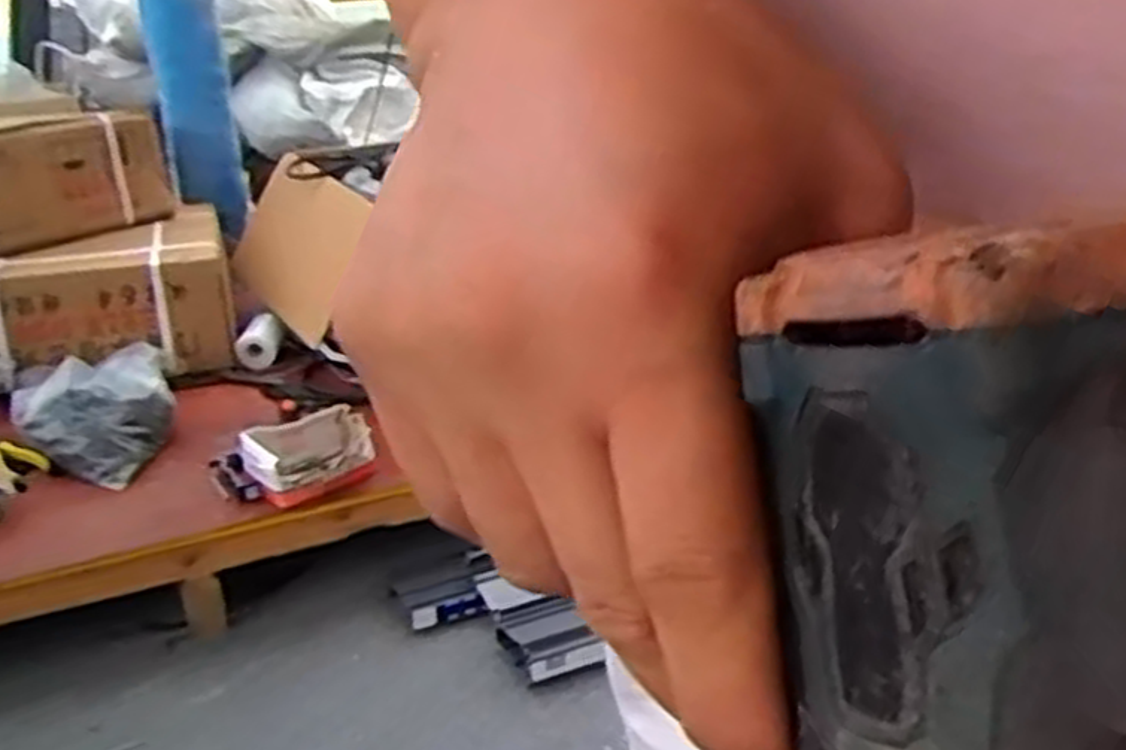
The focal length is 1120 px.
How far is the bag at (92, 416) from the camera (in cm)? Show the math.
Edges: (9, 414), (175, 414)
Real size ≈ 24.2 cm
Size in the image = 175 - 9 = 166 px
Distance from the camera = focal length × real size / size in the image = 1120 × 24.2 / 166 = 163.3 cm
